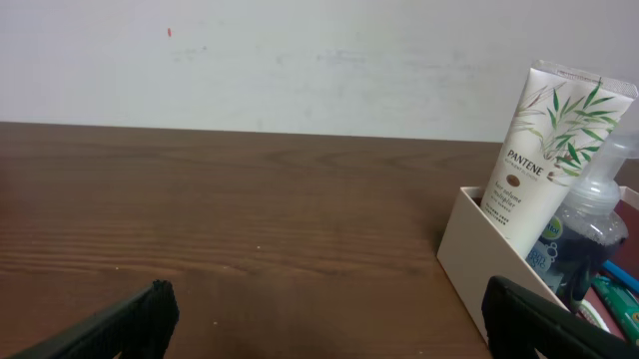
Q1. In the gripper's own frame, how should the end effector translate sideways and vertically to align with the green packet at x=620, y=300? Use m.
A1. 0.282 m right; 0.164 m down

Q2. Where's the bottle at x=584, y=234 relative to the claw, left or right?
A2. right

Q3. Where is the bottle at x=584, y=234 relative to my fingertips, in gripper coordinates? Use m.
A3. 0.211 m right; 0.081 m down; 0.143 m forward

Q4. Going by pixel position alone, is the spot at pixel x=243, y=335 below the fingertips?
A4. yes

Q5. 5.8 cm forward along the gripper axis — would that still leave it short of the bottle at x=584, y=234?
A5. yes

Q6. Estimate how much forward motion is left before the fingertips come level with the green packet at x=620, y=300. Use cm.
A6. 15.3 cm

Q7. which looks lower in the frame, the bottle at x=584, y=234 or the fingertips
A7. the fingertips

